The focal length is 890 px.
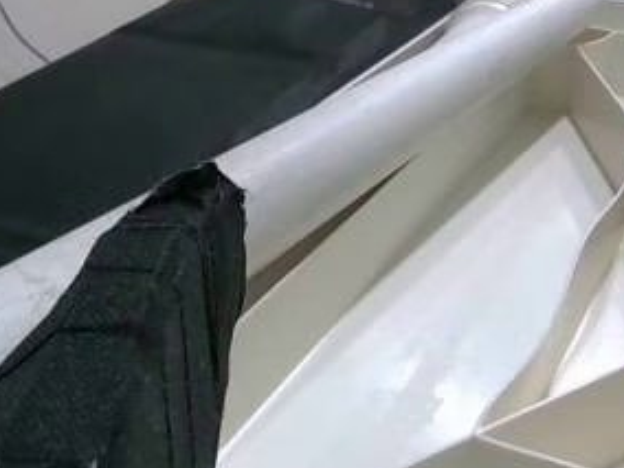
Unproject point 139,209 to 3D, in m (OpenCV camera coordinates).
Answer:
(-0.018, -0.003, 0.097)

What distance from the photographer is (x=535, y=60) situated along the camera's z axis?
35.2 centimetres

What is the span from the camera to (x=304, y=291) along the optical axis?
259 millimetres

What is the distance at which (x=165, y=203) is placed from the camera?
98mm

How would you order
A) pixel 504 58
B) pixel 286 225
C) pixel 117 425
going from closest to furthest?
pixel 117 425
pixel 286 225
pixel 504 58

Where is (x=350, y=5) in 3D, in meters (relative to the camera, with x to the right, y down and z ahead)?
(0.024, -0.141, 0.543)

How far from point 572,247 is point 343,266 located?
3.47 inches

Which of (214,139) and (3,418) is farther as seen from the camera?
(214,139)

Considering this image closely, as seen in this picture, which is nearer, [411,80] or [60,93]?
[411,80]

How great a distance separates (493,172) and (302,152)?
0.12 m

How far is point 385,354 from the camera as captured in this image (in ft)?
0.87

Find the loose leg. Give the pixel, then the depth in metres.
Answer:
[374,104], 0.274 metres

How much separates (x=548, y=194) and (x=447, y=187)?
0.04 m

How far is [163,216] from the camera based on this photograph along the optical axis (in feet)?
0.31

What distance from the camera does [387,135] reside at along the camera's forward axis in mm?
272

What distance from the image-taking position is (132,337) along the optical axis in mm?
75

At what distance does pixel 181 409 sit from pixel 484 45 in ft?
0.87

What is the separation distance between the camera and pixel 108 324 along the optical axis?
0.252ft
